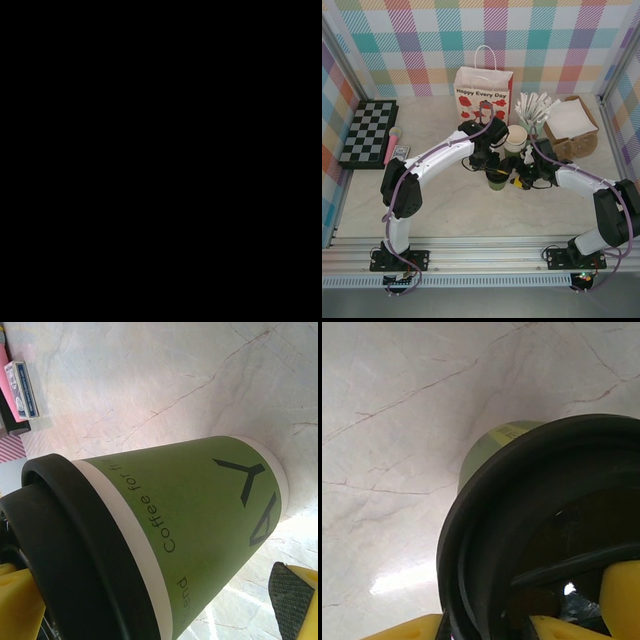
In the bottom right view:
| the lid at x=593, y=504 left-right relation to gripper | right |
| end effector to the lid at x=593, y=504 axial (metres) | 0.009 |
